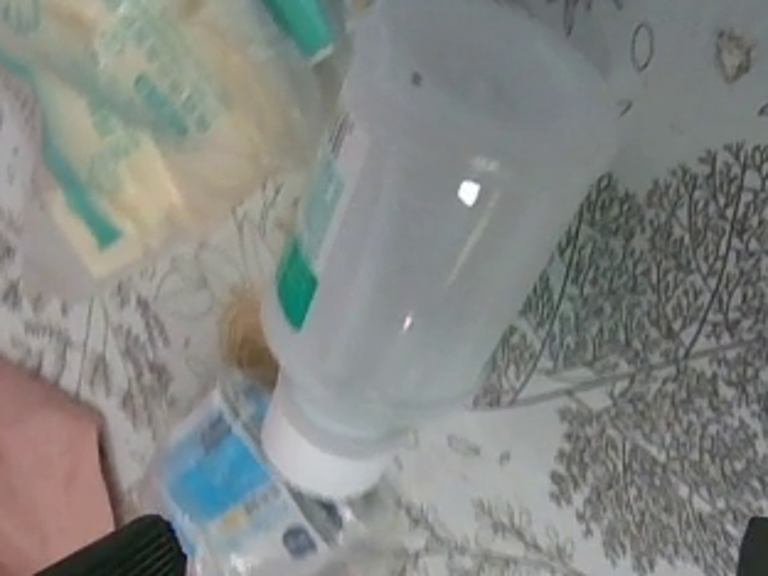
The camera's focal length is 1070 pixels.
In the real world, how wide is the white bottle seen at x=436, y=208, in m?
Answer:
0.041
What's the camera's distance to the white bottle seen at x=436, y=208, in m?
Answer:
0.162
